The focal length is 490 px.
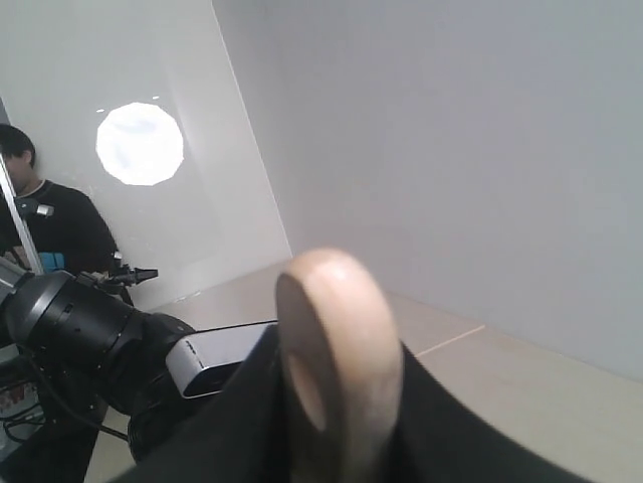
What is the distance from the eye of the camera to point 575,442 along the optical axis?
1.748ft

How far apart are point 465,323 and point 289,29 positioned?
35.07 inches

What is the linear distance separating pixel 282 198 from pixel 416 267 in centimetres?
101.9

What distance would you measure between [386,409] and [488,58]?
0.675 m

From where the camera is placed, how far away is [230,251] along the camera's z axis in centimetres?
208.4

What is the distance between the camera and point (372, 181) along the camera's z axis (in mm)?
1150

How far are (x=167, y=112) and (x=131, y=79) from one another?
16.8cm

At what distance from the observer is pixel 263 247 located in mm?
2138

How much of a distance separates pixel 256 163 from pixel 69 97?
2.357 feet

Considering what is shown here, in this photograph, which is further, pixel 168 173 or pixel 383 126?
pixel 168 173

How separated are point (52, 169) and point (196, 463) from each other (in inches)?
78.18

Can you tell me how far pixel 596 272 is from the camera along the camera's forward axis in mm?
609

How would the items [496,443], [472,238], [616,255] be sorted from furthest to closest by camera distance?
[472,238]
[616,255]
[496,443]

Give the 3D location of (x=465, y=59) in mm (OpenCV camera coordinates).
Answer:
(209, -231, 713)

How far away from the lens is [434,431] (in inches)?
2.87

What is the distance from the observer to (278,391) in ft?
0.288

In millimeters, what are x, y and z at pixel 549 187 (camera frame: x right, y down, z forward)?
(294, -44, 639)

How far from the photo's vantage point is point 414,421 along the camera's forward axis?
7.6 cm

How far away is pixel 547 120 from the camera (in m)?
0.608

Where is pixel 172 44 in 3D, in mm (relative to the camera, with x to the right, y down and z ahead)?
(-565, -678, 1915)

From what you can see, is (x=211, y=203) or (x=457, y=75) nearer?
(x=457, y=75)

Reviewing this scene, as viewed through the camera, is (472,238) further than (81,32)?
No

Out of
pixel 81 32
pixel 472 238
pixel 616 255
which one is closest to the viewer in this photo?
pixel 616 255
